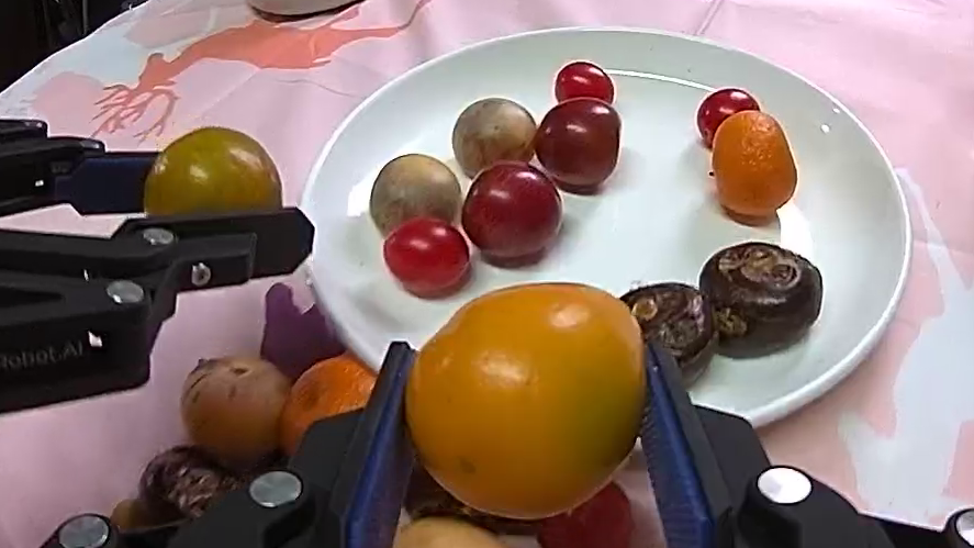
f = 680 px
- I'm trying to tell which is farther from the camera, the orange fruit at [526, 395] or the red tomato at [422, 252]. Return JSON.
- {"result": "red tomato"}
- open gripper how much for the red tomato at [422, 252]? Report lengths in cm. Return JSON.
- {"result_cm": 3.0}
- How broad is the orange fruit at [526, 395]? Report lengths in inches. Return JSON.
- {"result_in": 1.5}
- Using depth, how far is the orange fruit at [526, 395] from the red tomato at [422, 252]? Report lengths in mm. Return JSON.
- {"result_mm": 164}
